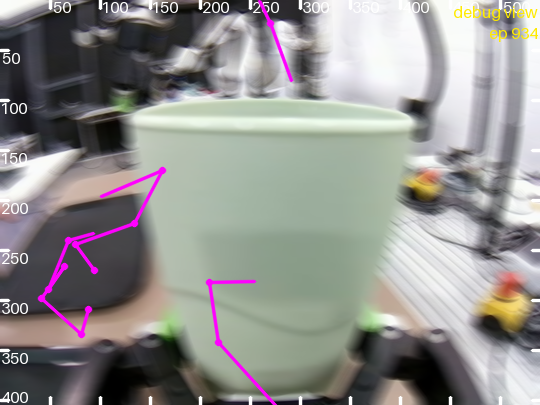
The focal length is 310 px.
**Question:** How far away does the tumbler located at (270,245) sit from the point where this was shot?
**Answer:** Maybe 2.5 in.

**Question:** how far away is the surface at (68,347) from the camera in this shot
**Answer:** Around 10.0 in.

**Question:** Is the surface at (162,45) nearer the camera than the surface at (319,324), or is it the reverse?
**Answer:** That's the surface at (319,324).

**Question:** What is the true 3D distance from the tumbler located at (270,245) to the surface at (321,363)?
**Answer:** My estimate is 2.1 in.

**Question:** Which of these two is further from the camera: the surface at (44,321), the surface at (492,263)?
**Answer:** That's the surface at (492,263).

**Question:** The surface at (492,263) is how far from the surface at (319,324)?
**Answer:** Roughly 28.6 in.

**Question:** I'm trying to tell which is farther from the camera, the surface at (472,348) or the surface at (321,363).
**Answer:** Farther: the surface at (472,348)

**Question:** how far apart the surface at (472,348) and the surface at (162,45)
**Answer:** The distance is about 191.8 in.

